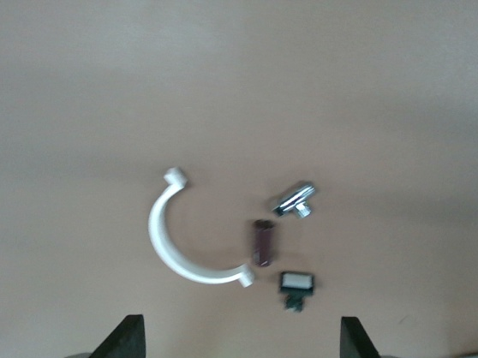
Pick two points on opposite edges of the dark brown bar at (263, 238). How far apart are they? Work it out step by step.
Real span: about 6.6 cm
Endpoints: (263, 219), (263, 266)
Apparent span = 266 - 219 = 47 px
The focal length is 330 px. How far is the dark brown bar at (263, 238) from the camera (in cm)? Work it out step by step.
Distance = focal length * real span / apparent span = 330 * 6.6 / 47 = 46.3 cm
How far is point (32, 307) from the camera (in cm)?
58.0
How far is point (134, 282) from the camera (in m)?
0.53
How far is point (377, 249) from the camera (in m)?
0.47
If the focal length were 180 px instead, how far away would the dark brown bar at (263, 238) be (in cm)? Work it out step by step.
Distance = focal length * real span / apparent span = 180 * 6.6 / 47 = 25.3 cm
